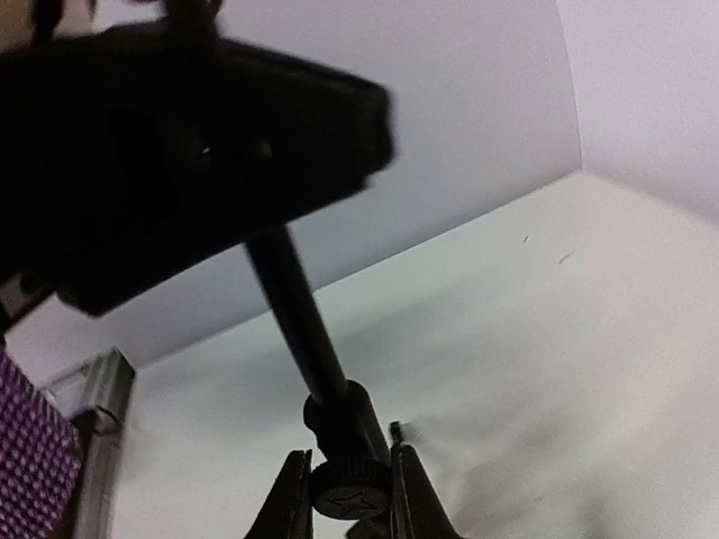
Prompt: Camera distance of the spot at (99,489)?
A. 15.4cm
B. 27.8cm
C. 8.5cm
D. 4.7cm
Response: B

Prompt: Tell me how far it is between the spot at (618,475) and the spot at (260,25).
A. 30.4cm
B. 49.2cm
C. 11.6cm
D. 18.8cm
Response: B

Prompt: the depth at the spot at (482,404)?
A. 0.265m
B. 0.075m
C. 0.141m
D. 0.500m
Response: A

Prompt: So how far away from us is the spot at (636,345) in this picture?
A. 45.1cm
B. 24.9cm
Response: B

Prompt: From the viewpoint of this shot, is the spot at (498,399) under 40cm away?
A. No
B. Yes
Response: B

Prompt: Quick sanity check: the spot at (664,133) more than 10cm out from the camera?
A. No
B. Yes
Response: B

